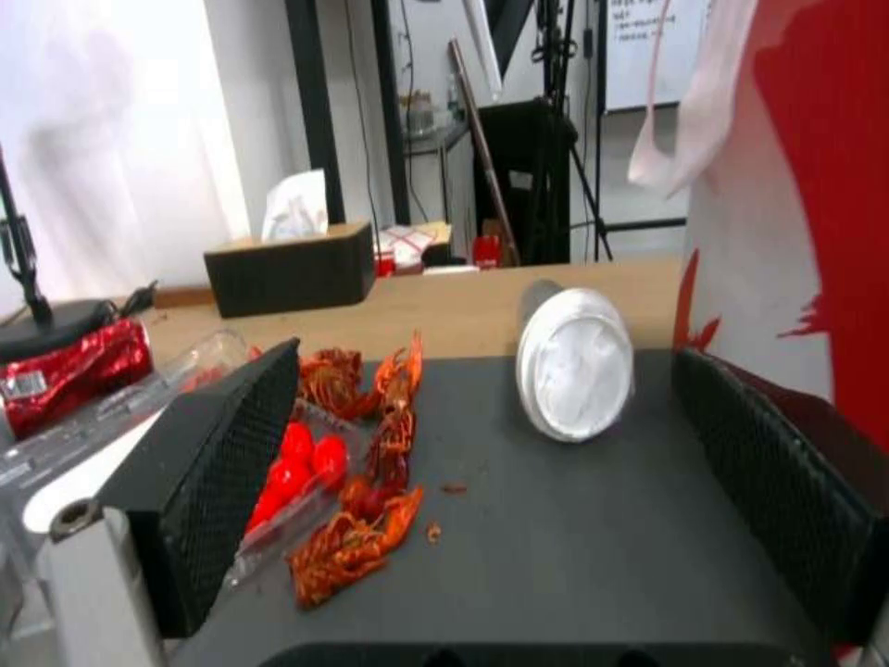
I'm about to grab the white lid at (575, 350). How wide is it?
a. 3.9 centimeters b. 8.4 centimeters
b.
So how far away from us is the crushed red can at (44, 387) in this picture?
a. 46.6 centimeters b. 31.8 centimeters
a.
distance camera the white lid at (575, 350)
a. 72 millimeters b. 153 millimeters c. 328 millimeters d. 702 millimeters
c.
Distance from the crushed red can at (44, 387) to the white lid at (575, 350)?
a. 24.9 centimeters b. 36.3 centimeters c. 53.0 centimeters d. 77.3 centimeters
c.
